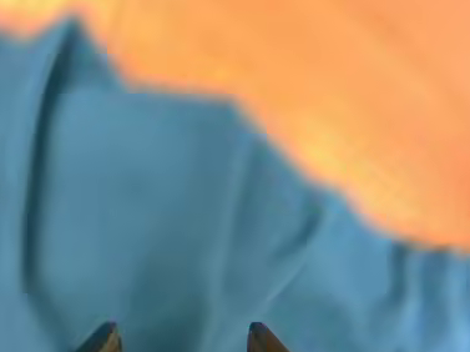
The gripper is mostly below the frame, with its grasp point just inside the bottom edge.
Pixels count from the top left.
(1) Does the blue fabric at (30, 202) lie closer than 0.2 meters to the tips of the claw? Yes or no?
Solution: Yes
